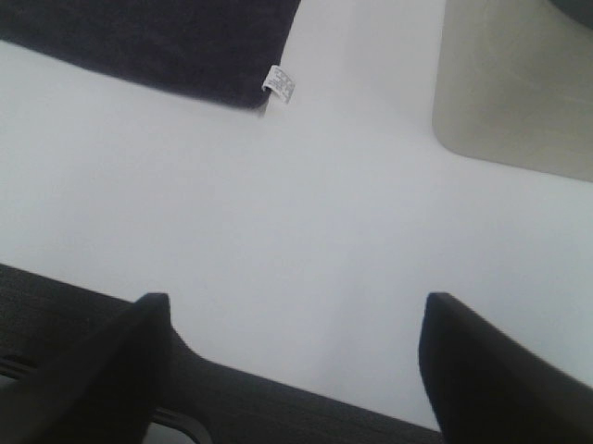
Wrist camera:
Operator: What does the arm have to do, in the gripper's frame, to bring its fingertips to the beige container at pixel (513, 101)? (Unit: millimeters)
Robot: Right 150 mm; up 26 mm; forward 214 mm
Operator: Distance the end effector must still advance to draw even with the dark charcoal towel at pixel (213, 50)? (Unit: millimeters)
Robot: 349 mm
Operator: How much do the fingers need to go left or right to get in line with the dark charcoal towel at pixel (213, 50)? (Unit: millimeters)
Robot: Left 69 mm
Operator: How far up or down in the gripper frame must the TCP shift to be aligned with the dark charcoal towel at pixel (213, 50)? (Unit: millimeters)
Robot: Up 54 mm
